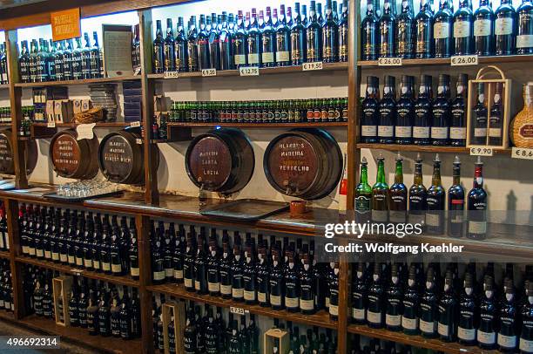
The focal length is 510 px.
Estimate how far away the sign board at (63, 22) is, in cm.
375.4
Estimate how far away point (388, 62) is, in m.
2.52
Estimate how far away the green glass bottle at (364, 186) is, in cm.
268.8
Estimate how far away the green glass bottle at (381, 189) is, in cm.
268.8
